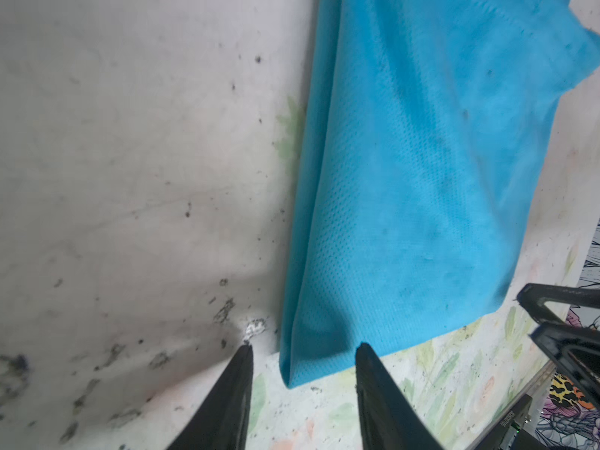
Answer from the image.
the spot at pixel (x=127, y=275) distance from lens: 7.6cm
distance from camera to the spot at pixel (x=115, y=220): 7.2cm
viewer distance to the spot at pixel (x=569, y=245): 36.7cm
